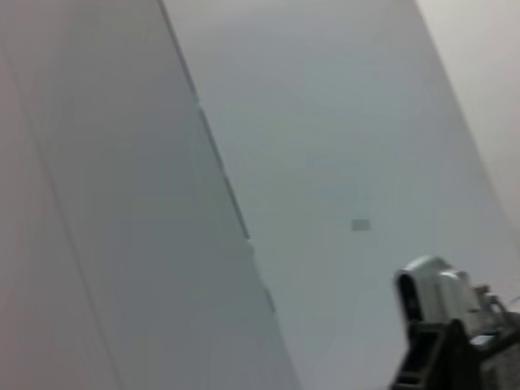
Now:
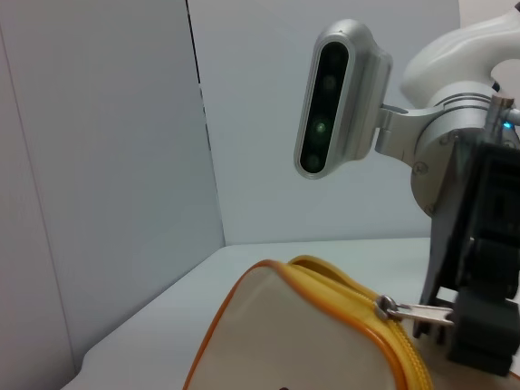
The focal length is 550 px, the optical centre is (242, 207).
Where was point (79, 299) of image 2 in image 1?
out of view
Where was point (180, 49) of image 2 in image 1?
[240, 226]
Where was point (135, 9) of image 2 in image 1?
[195, 205]
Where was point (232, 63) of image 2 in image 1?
[288, 229]
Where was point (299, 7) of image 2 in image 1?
[338, 171]
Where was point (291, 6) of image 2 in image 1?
[331, 171]
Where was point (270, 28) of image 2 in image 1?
[316, 193]
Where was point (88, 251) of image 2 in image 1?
out of view
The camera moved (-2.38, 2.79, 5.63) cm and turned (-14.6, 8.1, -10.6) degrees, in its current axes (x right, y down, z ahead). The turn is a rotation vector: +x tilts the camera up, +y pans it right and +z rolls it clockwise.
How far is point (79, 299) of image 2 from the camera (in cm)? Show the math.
Match in image 1: out of view, so can't triangulate
Depth ≈ 60.0 cm
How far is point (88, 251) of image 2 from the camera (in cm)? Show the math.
Match in image 1: out of view, so can't triangulate
Depth ≈ 62.1 cm
